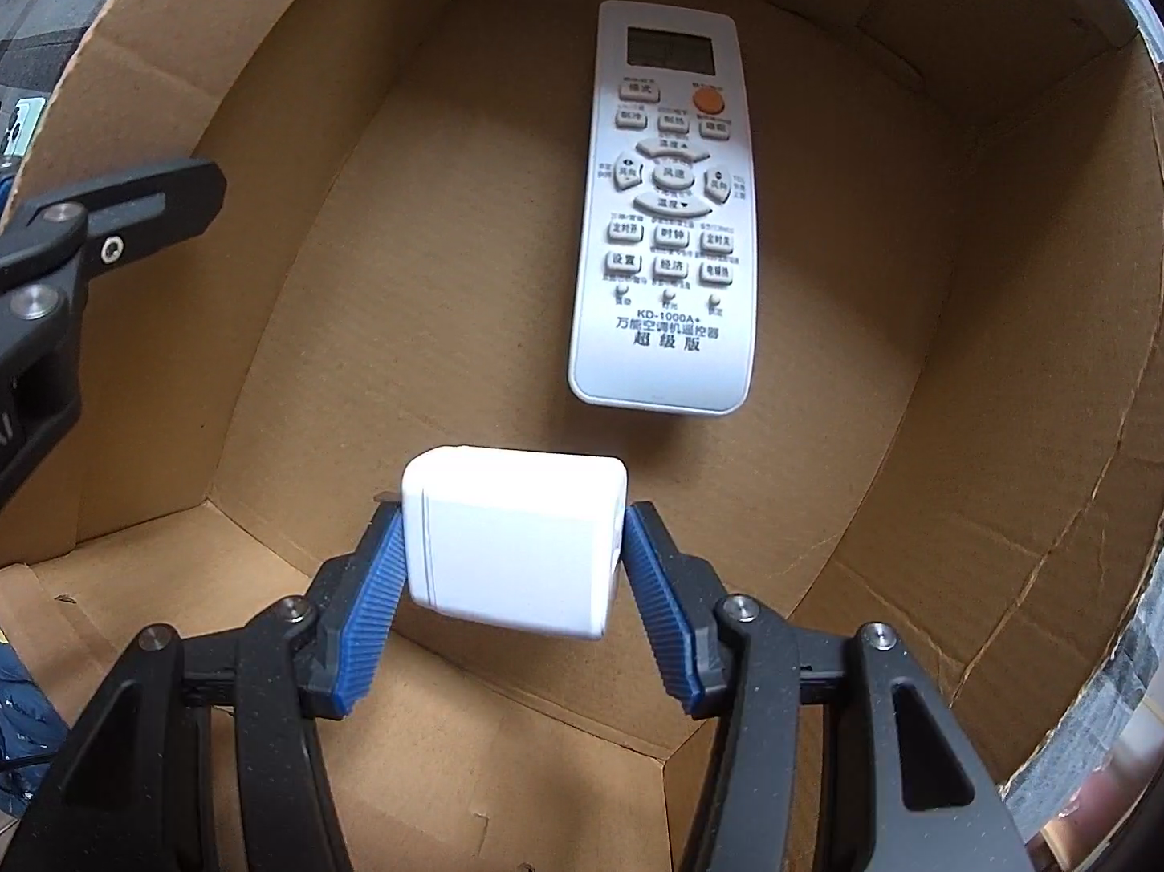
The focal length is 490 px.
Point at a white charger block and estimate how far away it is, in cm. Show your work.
Location: (510, 537)
Edges: (404, 528), (620, 550)
Apparent size = √((620 − 404)² + (550 − 528)²) = 217 px
Real size ≈ 4.8 cm
Distance from the camera = focal length × real size / apparent size = 490 × 4.8 / 217 = 10.8 cm
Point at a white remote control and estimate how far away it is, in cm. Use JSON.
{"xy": [667, 283], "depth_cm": 11.9}
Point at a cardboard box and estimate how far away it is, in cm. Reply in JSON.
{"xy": [364, 26], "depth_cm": 11.7}
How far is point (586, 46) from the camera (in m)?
0.139
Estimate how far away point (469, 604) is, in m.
0.104
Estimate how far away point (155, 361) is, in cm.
11.4
